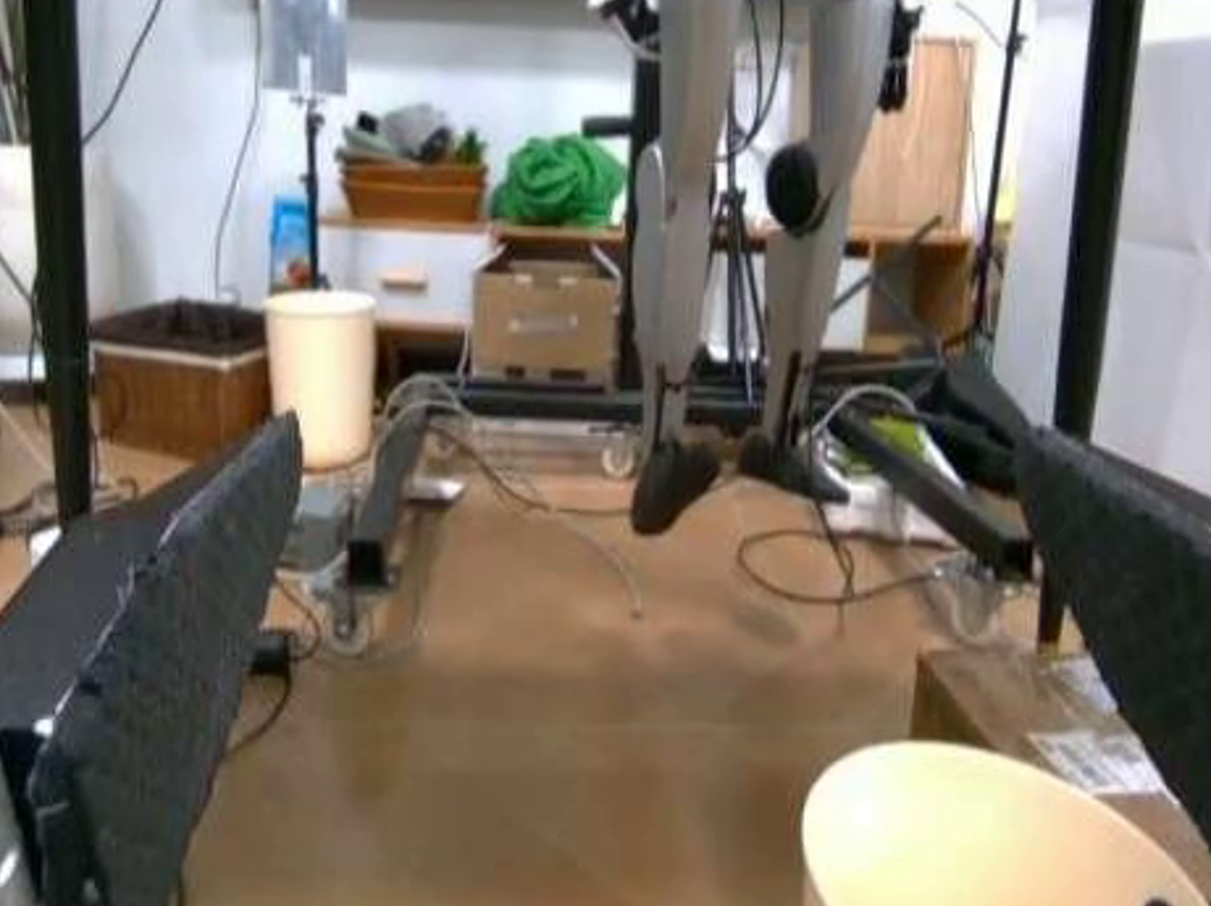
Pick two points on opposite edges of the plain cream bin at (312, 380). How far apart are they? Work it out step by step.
Actual size ≈ 21.6 cm
Edge pixels: (271, 380), (374, 380)
Size in pixels = 374 - 271 = 103 px
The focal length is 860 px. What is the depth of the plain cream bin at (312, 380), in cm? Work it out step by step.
Distance from the camera = focal length * actual size / size in pixels = 860 * 21.6 / 103 = 180.3 cm
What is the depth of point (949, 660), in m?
0.821
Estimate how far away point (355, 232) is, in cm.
225.7
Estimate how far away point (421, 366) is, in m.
2.401
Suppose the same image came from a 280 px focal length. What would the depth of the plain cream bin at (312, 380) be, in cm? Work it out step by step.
Distance from the camera = focal length * actual size / size in pixels = 280 * 21.6 / 103 = 58.7 cm
